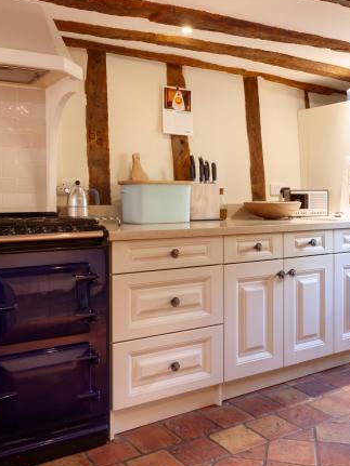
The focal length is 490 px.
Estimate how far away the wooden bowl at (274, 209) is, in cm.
326.4
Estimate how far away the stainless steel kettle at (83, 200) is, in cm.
265.2
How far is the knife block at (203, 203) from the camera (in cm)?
319.3
